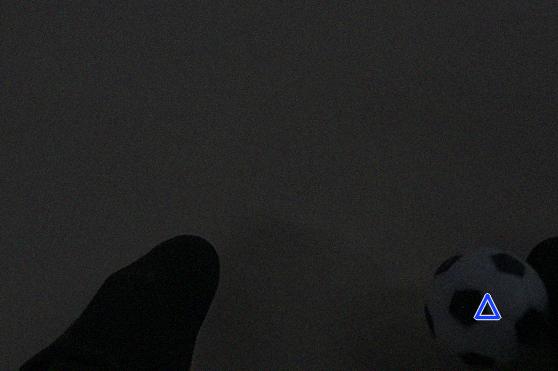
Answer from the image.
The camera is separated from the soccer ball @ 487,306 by 8.2 centimetres.
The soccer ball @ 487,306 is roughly 2.1 centimetres across.
